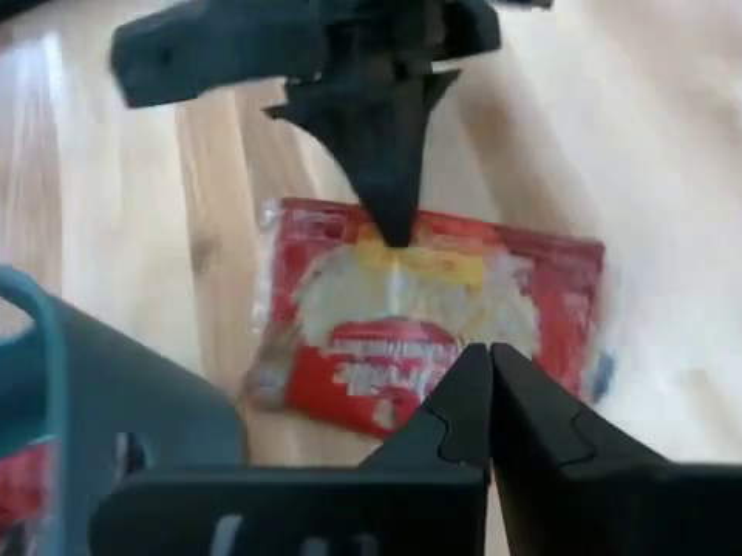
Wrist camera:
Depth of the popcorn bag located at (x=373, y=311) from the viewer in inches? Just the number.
9.1

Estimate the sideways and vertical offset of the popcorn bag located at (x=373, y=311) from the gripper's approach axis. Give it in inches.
left 1.6, then down 1.5

